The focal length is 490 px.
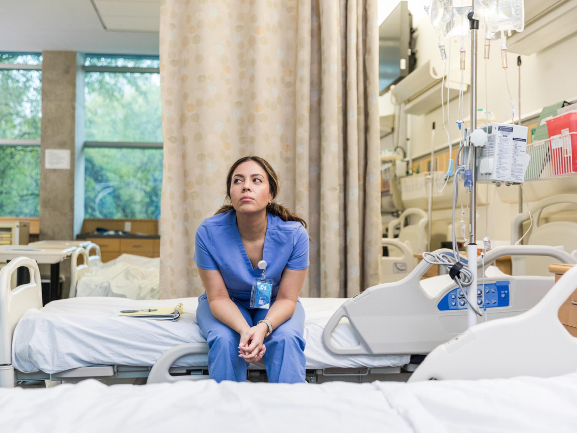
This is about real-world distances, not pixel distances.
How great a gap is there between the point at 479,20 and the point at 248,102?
4.73 ft

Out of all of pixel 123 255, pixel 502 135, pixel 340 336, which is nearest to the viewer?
pixel 502 135

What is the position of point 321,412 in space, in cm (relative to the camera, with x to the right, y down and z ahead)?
(7, 39, 97)

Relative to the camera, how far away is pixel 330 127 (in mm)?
2789

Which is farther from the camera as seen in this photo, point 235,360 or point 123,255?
point 123,255

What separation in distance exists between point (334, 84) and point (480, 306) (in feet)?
4.79

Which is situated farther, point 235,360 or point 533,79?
point 533,79

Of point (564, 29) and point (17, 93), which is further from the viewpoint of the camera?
point (17, 93)

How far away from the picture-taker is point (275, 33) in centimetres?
284

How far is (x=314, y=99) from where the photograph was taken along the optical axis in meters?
2.91

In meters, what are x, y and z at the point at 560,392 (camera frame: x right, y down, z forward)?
(0.59, 0.38, 1.06)

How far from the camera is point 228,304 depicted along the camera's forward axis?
1.87 metres

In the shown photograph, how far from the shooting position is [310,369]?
6.49 ft

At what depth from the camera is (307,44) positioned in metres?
2.79

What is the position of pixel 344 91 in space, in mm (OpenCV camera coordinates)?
(336, -756, 2941)

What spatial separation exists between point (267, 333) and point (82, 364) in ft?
2.46

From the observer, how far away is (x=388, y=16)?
458 centimetres

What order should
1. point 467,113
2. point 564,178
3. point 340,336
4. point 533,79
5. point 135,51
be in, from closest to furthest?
point 340,336 < point 564,178 < point 533,79 < point 467,113 < point 135,51

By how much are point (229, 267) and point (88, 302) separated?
861 mm

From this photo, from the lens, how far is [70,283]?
11.8ft

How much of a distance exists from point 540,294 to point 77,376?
1.93 meters

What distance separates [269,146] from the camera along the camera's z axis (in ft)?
9.15

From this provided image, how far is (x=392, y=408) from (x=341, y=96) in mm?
2180
